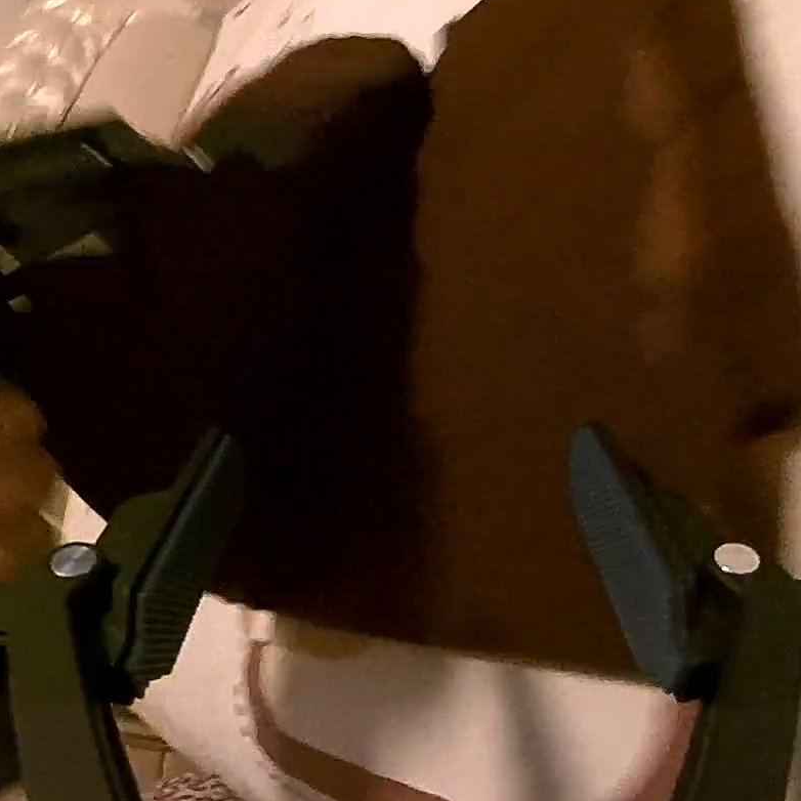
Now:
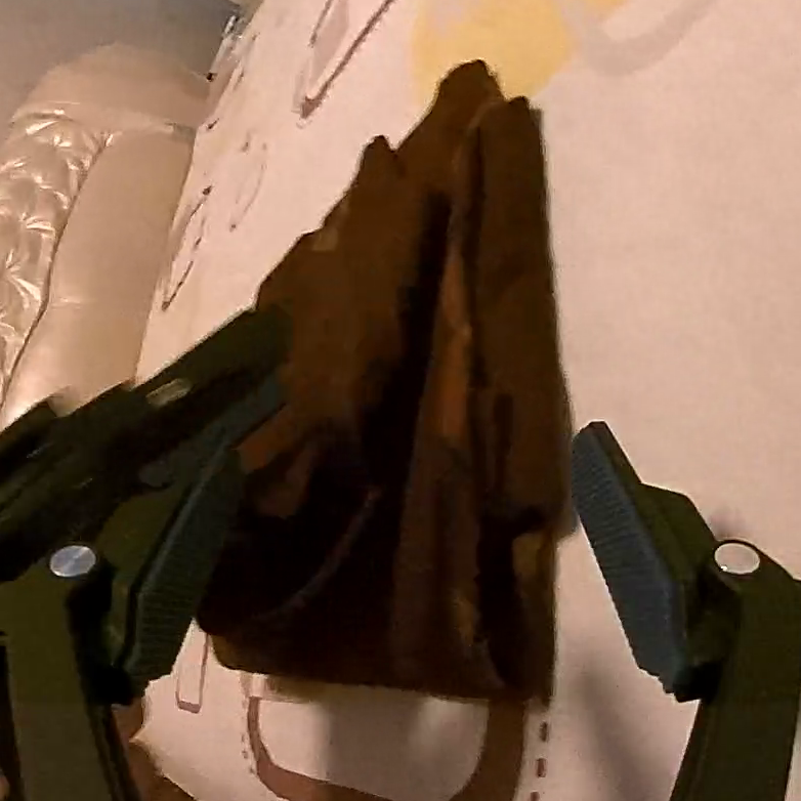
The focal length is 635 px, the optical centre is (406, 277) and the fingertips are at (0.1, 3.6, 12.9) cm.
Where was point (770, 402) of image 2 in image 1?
out of view
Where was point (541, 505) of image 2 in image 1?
[788, 395]
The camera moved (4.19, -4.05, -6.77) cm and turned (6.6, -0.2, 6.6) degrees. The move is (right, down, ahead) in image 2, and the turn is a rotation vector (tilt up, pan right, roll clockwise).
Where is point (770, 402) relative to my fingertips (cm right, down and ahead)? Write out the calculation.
Same point in image 1: out of view, so can't triangulate
Estimated depth ≈ 12.9 cm
Right of the camera ≈ 8.5 cm
Down from the camera ≈ 2.9 cm
Offset = (right, down, depth) - fingertips = (8.5, 2.9, 12.9) - (0.1, 3.6, 12.9) = (8.4, -0.7, 0.0) cm
Would closing now pinch that exact spot? no
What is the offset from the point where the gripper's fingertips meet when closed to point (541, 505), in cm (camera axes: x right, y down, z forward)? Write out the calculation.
Same point in image 1: (788, 395)
Lens distortion: too large to triangulate
Estimated depth ≈ 17.4 cm
Right of the camera ≈ 3.9 cm
Down from the camera ≈ 6.7 cm
Offset = (right, down, depth) - fingertips = (3.9, 6.7, 17.4) - (0.1, 3.6, 12.9) = (3.8, 3.1, 4.5) cm
Would closing now pinch that exact spot? no
